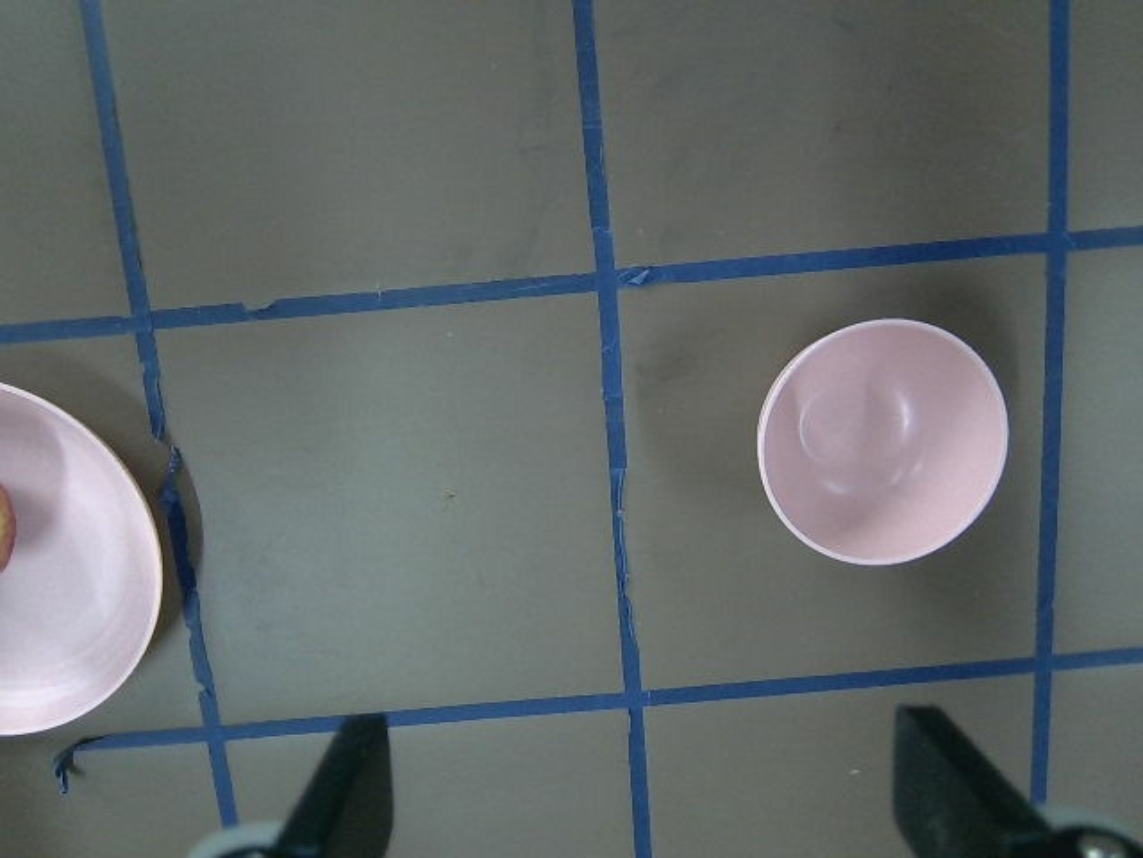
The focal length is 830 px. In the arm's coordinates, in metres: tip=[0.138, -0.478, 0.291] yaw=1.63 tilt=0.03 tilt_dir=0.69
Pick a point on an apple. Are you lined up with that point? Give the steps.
Apple: pixel (6, 501)
Where the gripper would land: (593, 473)
Error right in the picture: about -0.309 m
Error up in the picture: about -0.005 m
Picture right, in the arm's axes = (cos(yaw), sin(yaw)) = (cos(1.63), sin(1.63)) = (-0.059, 0.998)
Picture up, in the arm's axes = (-sin(yaw), cos(yaw)) = (-0.998, -0.059)
Move = error right * picture right + error up * picture up = -0.309 * (-0.059, 0.998) + (-0.005) * (-0.998, -0.059) = (0.023, -0.308) m
New position = tip + move = (0.138, -0.478) + (0.023, -0.308) = (0.161, -0.786) m
Length of the move = sqrt(0.023^2 + (-0.308)^2) = 0.309 m
Lined up (within 0.02 m)? 0.309 >= 0.02, so no
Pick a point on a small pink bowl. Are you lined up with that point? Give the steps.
Small pink bowl: pixel (883, 428)
Where the gripper would land: (593, 473)
Error right in the picture: about 0.152 m
Error up in the picture: about 0.021 m
Picture right, in the arm's axes = (cos(yaw), sin(yaw)) = (cos(1.63), sin(1.63)) = (-0.059, 0.998)
Picture up, in the arm's axes = (-sin(yaw), cos(yaw)) = (-0.998, -0.059)
Move = error right * picture right + error up * picture up = 0.152 * (-0.059, 0.998) + 0.021 * (-0.998, -0.059) = (-0.030, 0.150) m
New position = tip + move = (0.138, -0.478) + (-0.030, 0.150) = (0.108, -0.328) m
Length of the move = sqrt((-0.030)^2 + 0.150^2) = 0.153 m
Lined up (within 0.02 m)? 0.153 >= 0.02, so no
